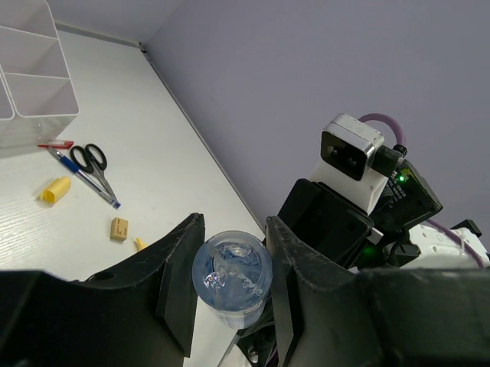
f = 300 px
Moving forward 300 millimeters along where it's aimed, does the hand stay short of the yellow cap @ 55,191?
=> nope
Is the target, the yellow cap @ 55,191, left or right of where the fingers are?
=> left
